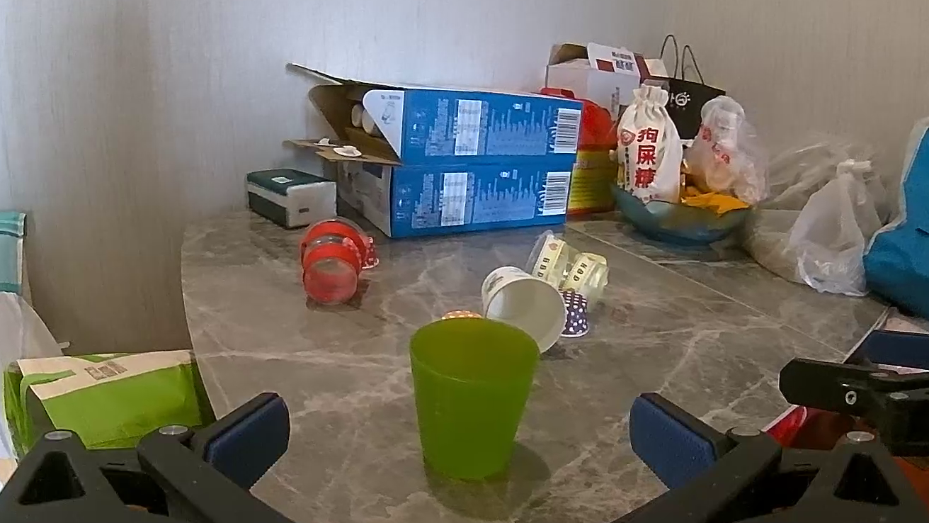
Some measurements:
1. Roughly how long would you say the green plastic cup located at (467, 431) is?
9.9 centimetres
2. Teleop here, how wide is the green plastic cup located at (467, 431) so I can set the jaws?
6.2 centimetres
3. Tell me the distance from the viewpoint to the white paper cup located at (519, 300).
43.8 centimetres
